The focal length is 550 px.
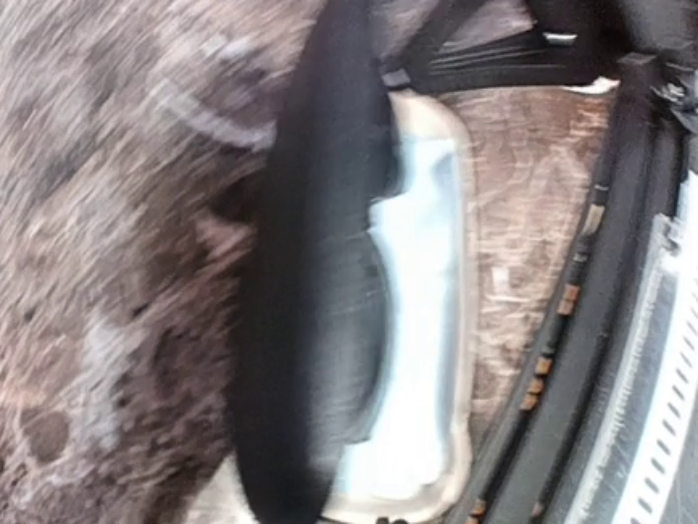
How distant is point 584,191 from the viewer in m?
0.27

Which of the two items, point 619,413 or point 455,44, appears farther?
point 619,413

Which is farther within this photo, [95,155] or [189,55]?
[189,55]

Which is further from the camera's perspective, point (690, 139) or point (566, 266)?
point (690, 139)

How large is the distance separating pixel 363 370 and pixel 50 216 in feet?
0.37

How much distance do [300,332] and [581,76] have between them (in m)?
0.15

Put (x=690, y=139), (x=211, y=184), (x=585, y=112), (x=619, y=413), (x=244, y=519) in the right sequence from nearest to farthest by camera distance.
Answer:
(x=244, y=519), (x=211, y=184), (x=619, y=413), (x=585, y=112), (x=690, y=139)

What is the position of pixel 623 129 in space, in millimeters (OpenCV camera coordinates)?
(172, -80, 309)

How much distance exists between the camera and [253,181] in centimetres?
18.9

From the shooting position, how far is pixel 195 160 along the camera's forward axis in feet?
0.60

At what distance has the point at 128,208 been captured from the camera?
0.549 ft

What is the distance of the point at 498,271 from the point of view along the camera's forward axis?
228 millimetres

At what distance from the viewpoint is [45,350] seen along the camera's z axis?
0.14m

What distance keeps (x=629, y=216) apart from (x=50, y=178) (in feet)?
0.93

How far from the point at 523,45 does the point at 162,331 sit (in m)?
0.17

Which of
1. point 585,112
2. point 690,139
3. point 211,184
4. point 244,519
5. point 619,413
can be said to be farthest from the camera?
point 690,139

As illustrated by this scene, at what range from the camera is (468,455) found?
0.20 meters

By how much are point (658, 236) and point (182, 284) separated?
264mm

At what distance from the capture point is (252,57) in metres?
0.20

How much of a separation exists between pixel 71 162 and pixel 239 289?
0.230 ft

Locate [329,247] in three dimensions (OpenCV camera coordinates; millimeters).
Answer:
(-4, -3, 113)

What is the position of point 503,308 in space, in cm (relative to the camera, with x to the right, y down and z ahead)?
(6.4, 1.9, 22.4)

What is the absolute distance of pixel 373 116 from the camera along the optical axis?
5.05 inches
